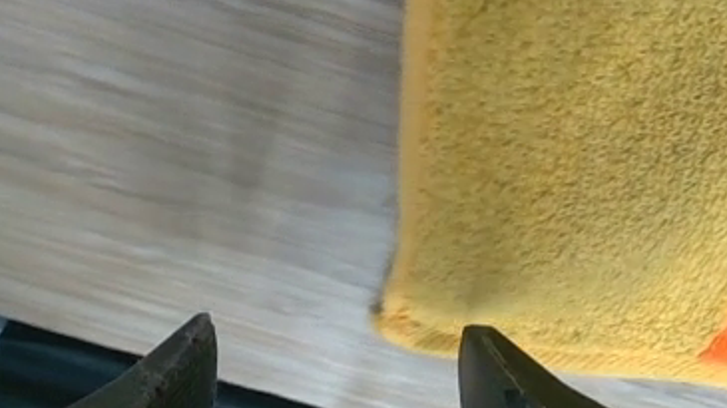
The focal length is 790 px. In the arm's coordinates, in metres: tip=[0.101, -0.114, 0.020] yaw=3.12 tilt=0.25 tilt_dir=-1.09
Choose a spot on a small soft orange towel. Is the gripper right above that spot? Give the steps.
Small soft orange towel: at (702, 38)
Spot straight below the gripper: (354, 276)
Error right in the image ≈ 0.055 m
Error up in the image ≈ 0.057 m
Image right, in the arm's axes = (cos(yaw), sin(yaw)) = (cos(3.12), sin(3.12)) = (-1.000, 0.022)
Image up, in the arm's axes = (-sin(yaw), cos(yaw)) = (-0.022, -1.000)
Move = error right × image right + error up × image up = 0.055 × (-1.000, 0.022) + 0.057 × (-0.022, -1.000) = (-0.056, -0.056) m
New position = tip + move = (0.101, -0.114) + (-0.056, -0.056) = (0.045, -0.170) m
Distance to move = √((-0.056)² + (-0.056)²) = 0.079 m
Lined up (within 0.02 m)? 0.079 ≥ 0.02, so no
